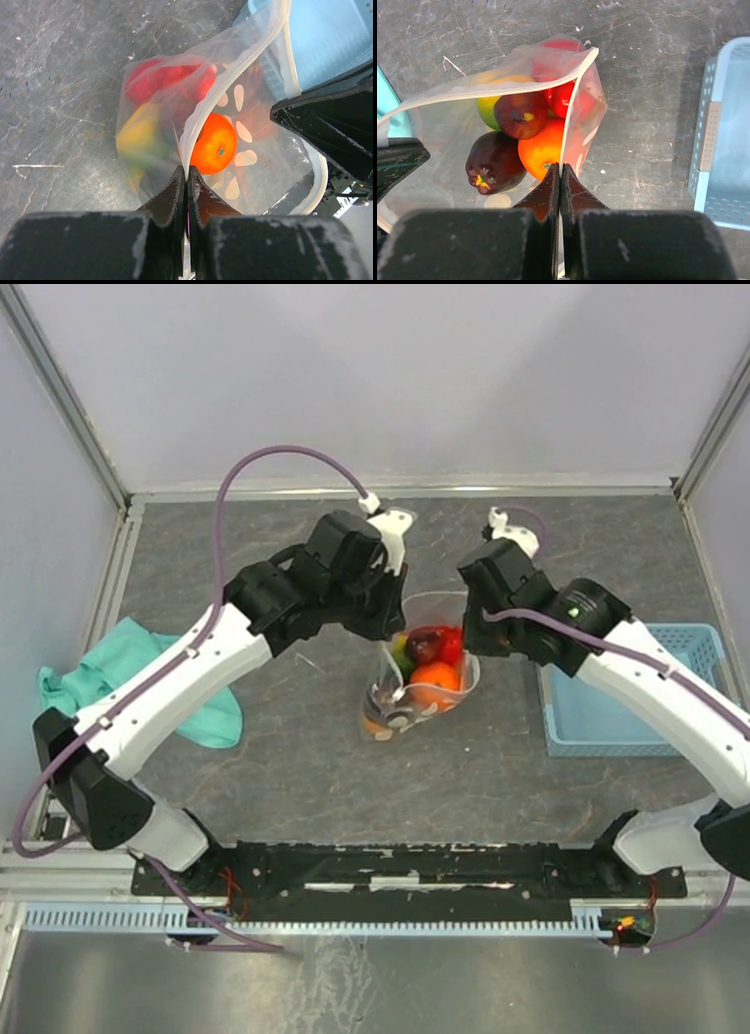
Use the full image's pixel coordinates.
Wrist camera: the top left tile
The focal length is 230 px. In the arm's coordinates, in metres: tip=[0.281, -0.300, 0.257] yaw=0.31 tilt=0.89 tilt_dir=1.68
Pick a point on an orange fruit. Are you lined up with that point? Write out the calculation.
Orange fruit: at (213, 143)
Where the gripper would land if lowered straight down: (154, 149)
Offset right in the image ≈ 0.052 m
Offset up in the image ≈ 0.014 m
Image right, in the arm's axes = (cos(yaw), sin(yaw)) = (cos(0.31), sin(0.31)) = (0.952, 0.305)
Image up, in the arm's axes = (-sin(yaw), cos(yaw)) = (-0.305, 0.952)
Move = offset right × image right + offset up × image up = 0.052 × (0.952, 0.305) + 0.014 × (-0.305, 0.952) = (0.045, 0.029) m
New position = tip + move = (0.281, -0.300) + (0.045, 0.029) = (0.326, -0.271) m
Length of the move = √(0.045² + 0.029²) = 0.054 m
Lined up (within 0.02 m)? 0.054 ≥ 0.02, so no
